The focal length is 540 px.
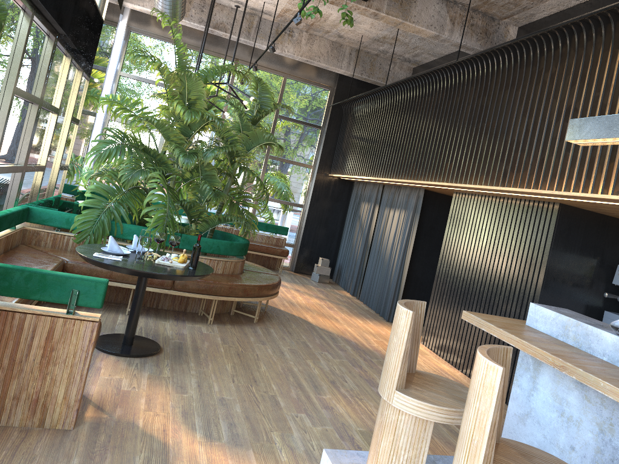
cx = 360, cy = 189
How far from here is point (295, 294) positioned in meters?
8.39

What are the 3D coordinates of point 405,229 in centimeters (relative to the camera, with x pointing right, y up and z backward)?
(68, -61, -803)

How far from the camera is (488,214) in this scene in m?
6.22

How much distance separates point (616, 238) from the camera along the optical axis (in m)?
5.41

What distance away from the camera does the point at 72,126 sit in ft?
18.3

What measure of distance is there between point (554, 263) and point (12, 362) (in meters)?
4.38

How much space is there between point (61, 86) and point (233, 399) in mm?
3749

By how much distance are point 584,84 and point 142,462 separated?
4173 millimetres

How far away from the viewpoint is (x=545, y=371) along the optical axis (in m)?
3.32

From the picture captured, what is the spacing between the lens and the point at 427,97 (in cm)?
725

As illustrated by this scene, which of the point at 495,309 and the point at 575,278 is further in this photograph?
the point at 495,309

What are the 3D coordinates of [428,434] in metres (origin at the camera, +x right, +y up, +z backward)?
(0.33, -1.21, -2.64)

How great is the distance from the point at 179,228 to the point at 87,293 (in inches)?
127

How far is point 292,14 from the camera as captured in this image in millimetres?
8985

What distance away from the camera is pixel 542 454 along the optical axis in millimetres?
2299

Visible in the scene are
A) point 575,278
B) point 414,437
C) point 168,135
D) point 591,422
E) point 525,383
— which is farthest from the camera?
point 168,135

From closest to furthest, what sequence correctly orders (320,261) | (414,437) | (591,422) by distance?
(414,437) → (591,422) → (320,261)

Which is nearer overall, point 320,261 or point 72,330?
point 72,330

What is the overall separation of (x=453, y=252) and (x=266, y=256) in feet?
15.6

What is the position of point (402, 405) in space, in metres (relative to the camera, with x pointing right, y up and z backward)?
(0.21, -1.07, -2.66)

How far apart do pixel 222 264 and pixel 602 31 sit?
452 cm

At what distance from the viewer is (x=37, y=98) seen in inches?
209

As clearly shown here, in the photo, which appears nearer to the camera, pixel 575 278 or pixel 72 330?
pixel 72 330
